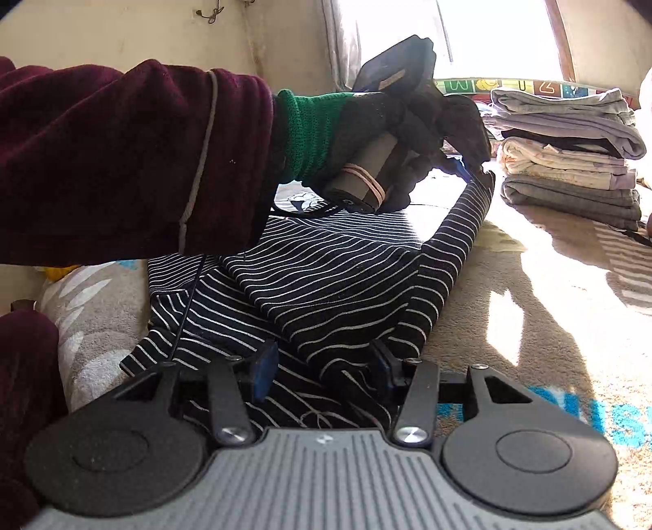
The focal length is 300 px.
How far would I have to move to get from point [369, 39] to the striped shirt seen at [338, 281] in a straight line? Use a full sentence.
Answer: Between point [369, 39] and the striped shirt seen at [338, 281], the distance is 200.3cm.
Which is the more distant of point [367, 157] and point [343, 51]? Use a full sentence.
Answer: Seen from the camera, of point [367, 157] and point [343, 51] the further one is point [343, 51].
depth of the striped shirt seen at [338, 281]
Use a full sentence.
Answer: The striped shirt seen at [338, 281] lies at roughly 22.6cm from the camera.
